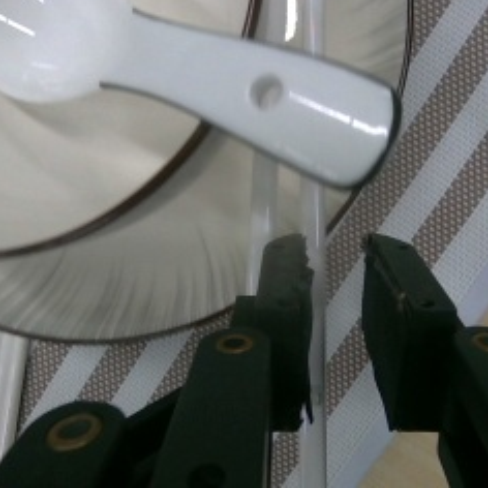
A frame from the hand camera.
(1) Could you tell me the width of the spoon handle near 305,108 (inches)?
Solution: roughly 0.6 in
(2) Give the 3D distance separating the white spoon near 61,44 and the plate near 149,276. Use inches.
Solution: roughly 2.8 in
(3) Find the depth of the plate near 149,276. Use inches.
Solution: roughly 5.7 in
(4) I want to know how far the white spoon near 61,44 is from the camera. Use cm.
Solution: roughly 11.9 cm
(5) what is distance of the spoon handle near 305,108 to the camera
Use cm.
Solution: roughly 7.1 cm
